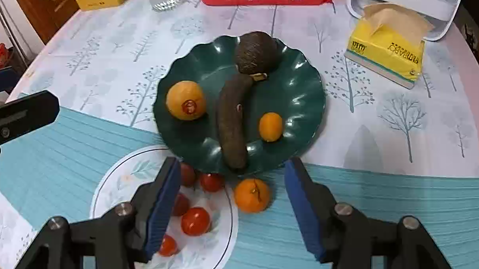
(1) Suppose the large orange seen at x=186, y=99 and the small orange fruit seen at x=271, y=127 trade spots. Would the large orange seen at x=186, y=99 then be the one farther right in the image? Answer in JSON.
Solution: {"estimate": "yes"}
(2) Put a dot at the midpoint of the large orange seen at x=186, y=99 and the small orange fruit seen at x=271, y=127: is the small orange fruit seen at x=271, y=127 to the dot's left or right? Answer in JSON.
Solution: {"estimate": "right"}
